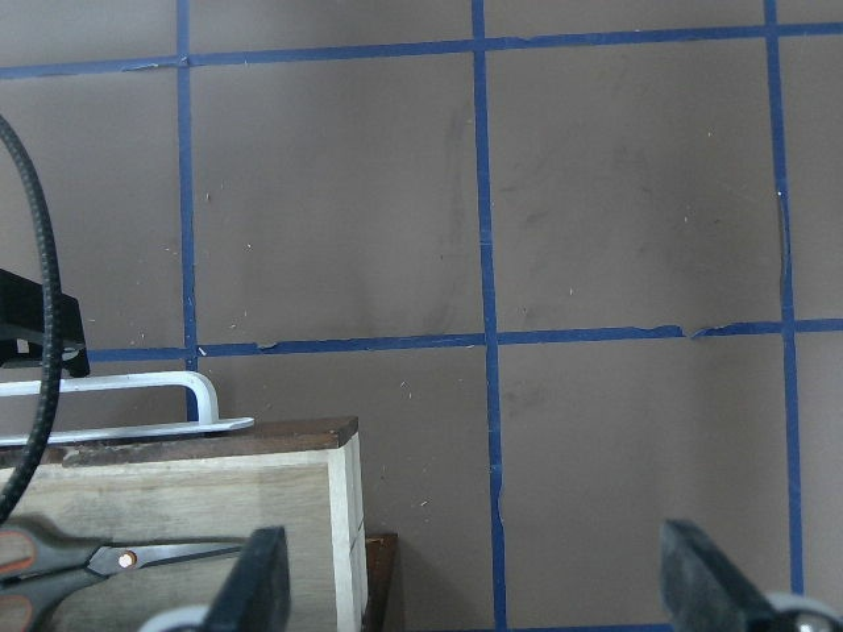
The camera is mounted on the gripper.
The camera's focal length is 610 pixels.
Prompt: Based on the hand-eye camera, up or down to aim at the scissors?
Response: down

Prompt: Relative to the gripper, how far over to the left or right is the scissors (centimetres)?
Response: left by 23

Prompt: What forward advance puts the fingertips level with the scissors (centimetres)?
Response: 18

